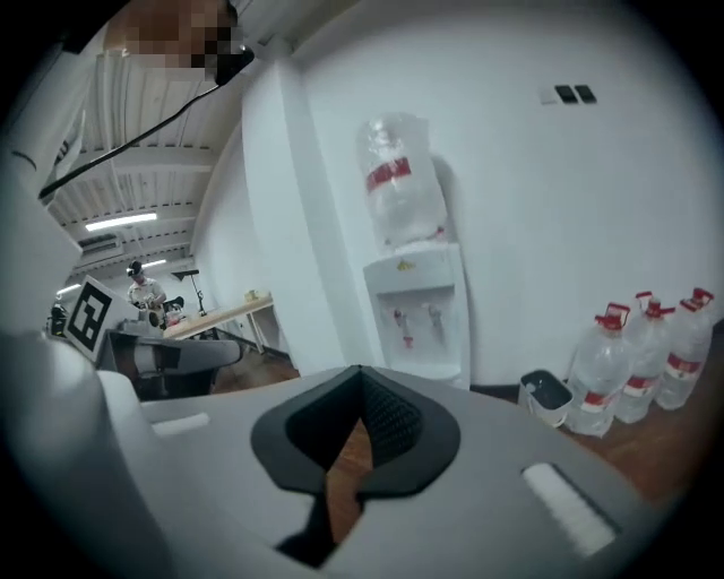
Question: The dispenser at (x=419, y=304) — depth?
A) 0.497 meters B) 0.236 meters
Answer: A

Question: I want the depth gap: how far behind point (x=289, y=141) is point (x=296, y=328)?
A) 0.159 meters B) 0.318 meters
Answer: B

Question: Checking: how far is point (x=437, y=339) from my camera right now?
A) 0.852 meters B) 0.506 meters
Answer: B

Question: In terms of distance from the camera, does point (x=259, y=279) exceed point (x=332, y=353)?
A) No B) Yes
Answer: B

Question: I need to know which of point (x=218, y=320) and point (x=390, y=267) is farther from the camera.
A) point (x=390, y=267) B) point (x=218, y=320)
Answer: B

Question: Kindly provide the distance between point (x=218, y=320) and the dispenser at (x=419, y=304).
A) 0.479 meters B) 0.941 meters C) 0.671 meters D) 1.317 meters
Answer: D

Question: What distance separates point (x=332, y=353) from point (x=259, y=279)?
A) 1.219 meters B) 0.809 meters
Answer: A

